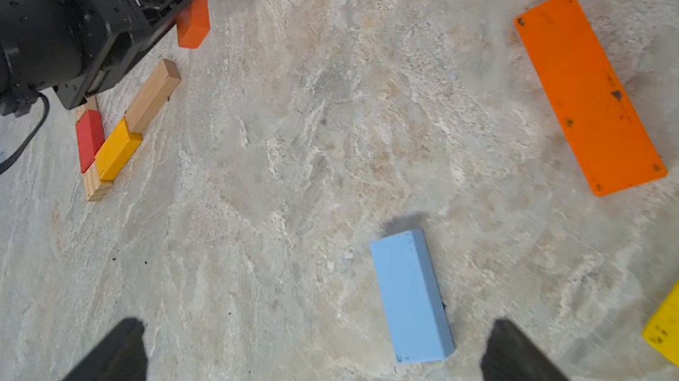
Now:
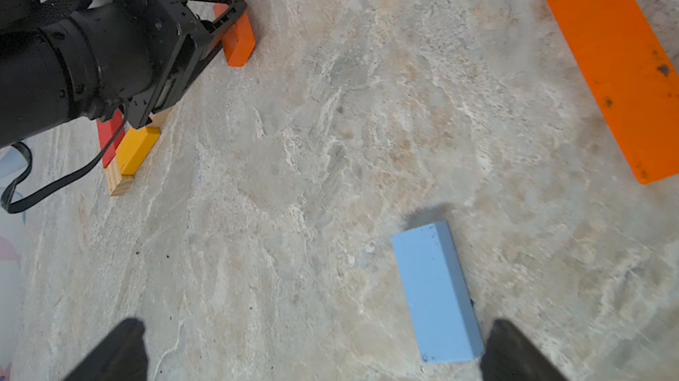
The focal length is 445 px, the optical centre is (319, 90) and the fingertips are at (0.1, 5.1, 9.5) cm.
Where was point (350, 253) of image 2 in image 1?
[330, 260]
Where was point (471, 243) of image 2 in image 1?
[444, 249]
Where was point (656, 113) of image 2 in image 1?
[610, 133]
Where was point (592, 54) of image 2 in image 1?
[556, 78]
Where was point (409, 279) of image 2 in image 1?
[386, 284]
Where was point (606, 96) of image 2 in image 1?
[567, 116]
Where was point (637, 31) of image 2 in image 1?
[594, 59]
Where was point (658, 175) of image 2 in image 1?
[611, 189]
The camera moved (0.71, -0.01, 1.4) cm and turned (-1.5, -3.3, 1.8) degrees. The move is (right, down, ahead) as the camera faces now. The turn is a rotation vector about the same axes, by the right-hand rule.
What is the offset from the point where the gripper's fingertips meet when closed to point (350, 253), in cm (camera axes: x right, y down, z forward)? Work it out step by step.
Same point in image 1: (330, 260)
Lens distortion: small, but non-square pixels can throw off triangulation
Depth by eye: about 27.9 cm
Right of the camera: about 2.0 cm
Down from the camera: about 9.6 cm
Offset = (right, down, depth) - fingertips = (2.0, 9.6, 27.9) - (0.1, 5.1, 9.5) = (1.9, 4.5, 18.4) cm
Would closing now pinch that exact spot? no
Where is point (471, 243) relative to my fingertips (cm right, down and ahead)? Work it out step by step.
Same point in image 1: (444, 249)
Lens distortion: small
Without the rotation = (444, 249) rotated by (1.5, 3.3, -1.8) degrees = (476, 234)
Shift in y = 234 - 243 = -9 px, too small to triangulate
Depth by eye: about 23.3 cm
Right of the camera: about 8.0 cm
Down from the camera: about 7.5 cm
Offset = (right, down, depth) - fingertips = (8.0, 7.5, 23.3) - (0.1, 5.1, 9.5) = (7.9, 2.4, 13.8) cm
Would closing now pinch that exact spot? no
